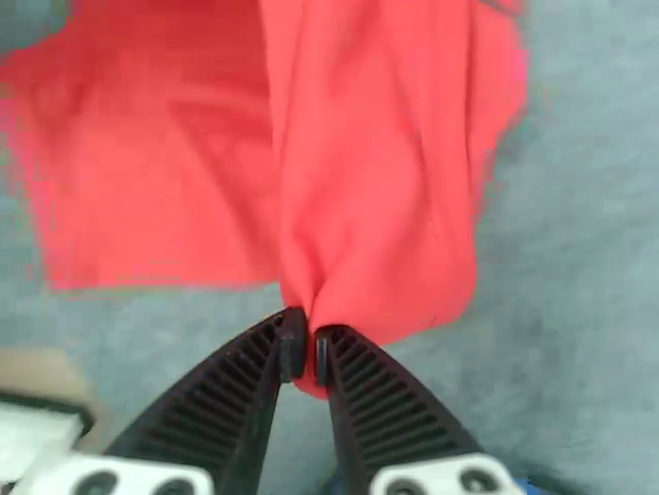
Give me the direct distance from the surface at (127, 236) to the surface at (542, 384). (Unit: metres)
Around 0.240 metres.
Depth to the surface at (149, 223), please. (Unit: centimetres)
It's about 22.1 centimetres away.
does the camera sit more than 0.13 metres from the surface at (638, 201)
Yes.
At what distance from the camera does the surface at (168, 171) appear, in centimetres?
It's 21.1 centimetres away.
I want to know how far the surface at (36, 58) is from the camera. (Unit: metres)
It's about 0.192 metres away.
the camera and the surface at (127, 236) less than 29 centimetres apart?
Yes.
